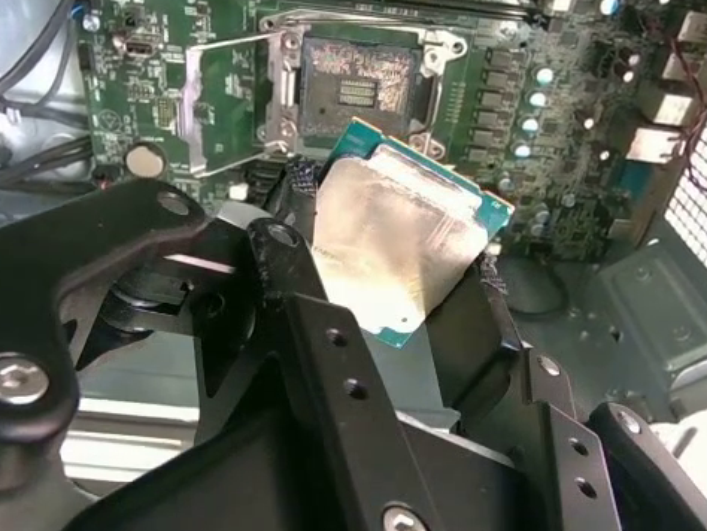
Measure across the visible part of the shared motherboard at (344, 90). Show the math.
Real span ≈ 30.1 cm
Opposite edges: (88, 90), (688, 90)
Apparent span = 688 - 88 = 600 px
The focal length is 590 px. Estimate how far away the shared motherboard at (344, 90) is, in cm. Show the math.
Depth = focal length · real span / apparent span = 590 · 30.1 / 600 = 29.6 cm
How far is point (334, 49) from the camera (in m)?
0.29
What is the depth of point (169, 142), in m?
0.33
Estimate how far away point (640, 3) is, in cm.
27.8
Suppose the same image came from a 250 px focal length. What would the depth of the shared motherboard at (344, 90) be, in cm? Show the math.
Depth = focal length · real span / apparent span = 250 · 30.1 / 600 = 12.5 cm
